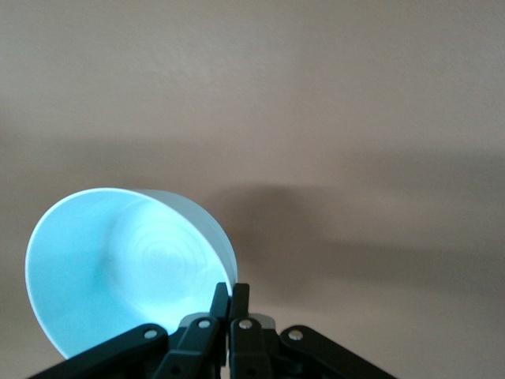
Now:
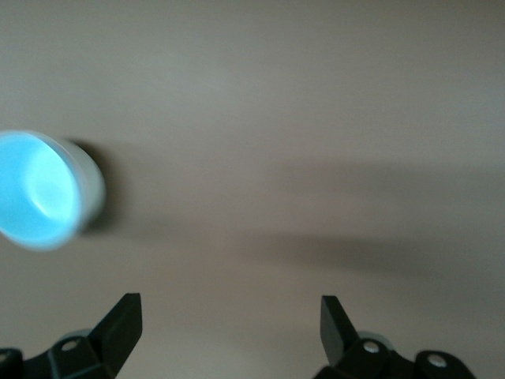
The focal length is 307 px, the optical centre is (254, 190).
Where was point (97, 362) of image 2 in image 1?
on the gripper
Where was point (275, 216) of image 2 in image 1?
[55, 130]
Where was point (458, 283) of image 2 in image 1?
[241, 201]
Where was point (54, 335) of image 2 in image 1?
out of view
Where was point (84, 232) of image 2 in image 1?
out of view
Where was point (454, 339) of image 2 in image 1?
[248, 267]
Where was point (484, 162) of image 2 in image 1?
[246, 47]
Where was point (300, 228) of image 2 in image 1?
[79, 142]
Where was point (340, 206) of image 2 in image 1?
[110, 114]
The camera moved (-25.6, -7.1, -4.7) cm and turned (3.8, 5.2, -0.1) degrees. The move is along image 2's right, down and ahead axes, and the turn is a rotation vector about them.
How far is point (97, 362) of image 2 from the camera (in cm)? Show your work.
Same point in image 1: it moves with the camera, so can't triangulate
Estimated depth ~ 9.1 cm
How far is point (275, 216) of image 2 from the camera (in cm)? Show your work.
Same point in image 1: (55, 130)
Lens distortion: small
Corrected for the turn = (55, 130) rotated by (-3.8, -5.2, 0.1) degrees = (16, 147)
Parallax in x = 16 - 275 = -259 px
Pixels from centre = 16 - 254 = -238 px
Depth = (focal length * move right - pixels from centre * move ahead) / parallax = (307 * (-25.6) - (-238) * (-4.7)) / (-259) = (-7859.2 - 1118.6) / (-259) = -8977.8 / (-259) = 34.7 cm
